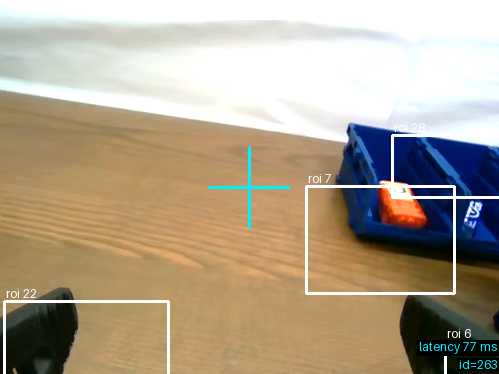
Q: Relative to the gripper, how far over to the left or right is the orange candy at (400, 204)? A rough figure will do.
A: right 17 cm
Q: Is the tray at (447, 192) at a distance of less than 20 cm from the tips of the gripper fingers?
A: no
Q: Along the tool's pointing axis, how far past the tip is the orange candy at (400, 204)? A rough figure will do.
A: approx. 27 cm
